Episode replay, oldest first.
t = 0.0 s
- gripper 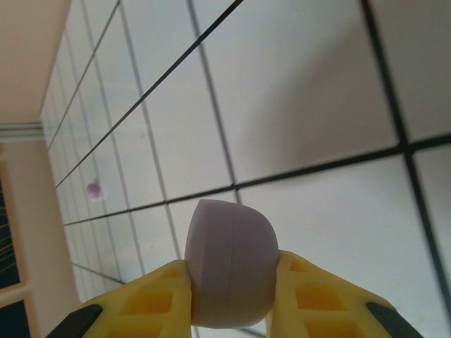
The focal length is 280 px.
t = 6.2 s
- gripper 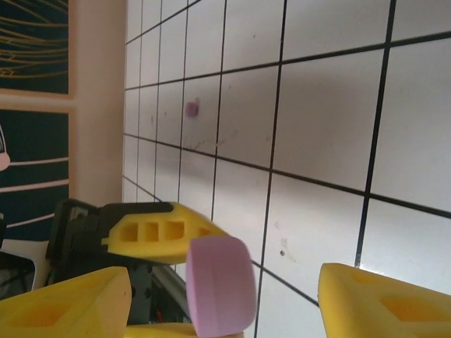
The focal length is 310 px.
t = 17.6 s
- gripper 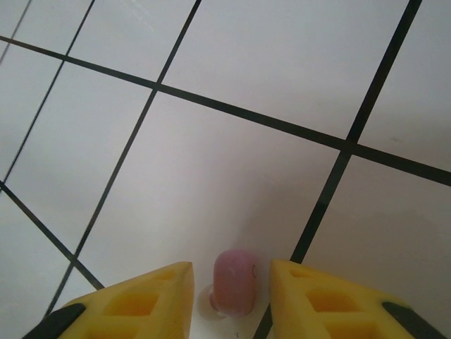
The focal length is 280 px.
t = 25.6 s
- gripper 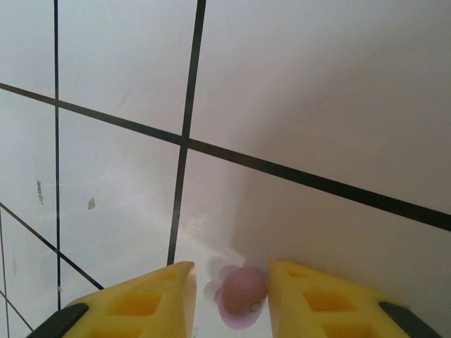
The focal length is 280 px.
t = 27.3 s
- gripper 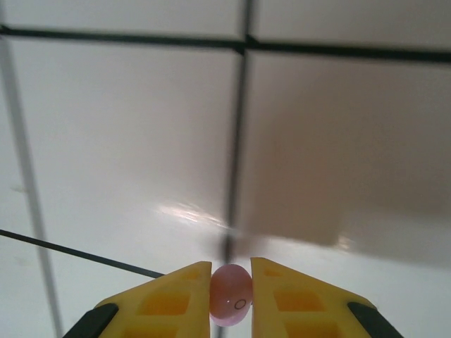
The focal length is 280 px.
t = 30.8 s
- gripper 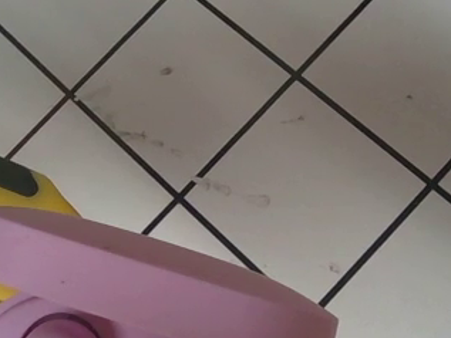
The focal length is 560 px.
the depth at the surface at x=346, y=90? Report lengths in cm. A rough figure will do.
~33 centimeters
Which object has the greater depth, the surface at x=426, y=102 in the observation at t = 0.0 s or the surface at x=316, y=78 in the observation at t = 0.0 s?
The surface at x=316, y=78 in the observation at t = 0.0 s
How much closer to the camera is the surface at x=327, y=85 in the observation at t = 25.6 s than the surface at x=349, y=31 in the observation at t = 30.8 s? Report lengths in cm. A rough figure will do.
26 centimeters
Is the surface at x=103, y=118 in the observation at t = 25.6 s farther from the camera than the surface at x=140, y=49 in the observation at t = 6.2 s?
No
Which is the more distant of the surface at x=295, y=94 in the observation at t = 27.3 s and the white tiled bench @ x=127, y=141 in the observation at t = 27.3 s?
The white tiled bench @ x=127, y=141 in the observation at t = 27.3 s
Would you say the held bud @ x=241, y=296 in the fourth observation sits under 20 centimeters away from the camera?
Yes
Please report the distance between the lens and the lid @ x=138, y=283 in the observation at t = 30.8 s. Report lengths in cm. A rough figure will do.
~7 centimeters
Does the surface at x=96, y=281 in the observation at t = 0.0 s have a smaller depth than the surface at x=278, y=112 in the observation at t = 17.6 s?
No
